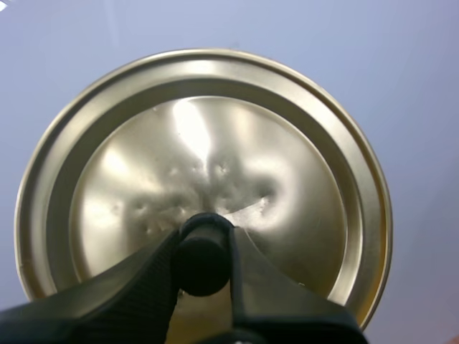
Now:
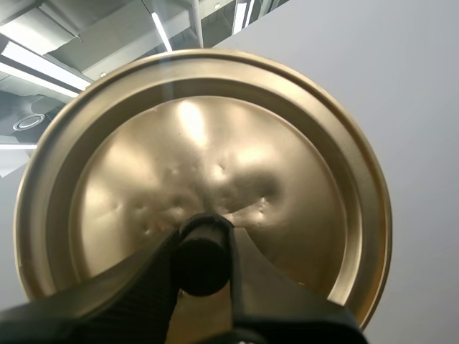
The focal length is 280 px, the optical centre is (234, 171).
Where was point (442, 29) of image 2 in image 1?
out of view
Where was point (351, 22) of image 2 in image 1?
out of view
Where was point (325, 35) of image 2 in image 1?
out of view
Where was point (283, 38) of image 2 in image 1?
out of view
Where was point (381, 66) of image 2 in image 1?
out of view
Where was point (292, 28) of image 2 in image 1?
out of view
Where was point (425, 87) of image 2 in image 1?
out of view
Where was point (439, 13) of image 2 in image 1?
out of view
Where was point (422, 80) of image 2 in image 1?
out of view
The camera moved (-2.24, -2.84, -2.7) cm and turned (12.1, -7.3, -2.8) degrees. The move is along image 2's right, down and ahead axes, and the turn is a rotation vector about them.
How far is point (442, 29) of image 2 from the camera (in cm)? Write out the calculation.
Same point in image 1: out of view, so can't triangulate
Depth by eye ≈ 35.5 cm
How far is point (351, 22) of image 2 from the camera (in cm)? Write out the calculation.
Same point in image 1: out of view, so can't triangulate
Depth by eye ≈ 35.7 cm
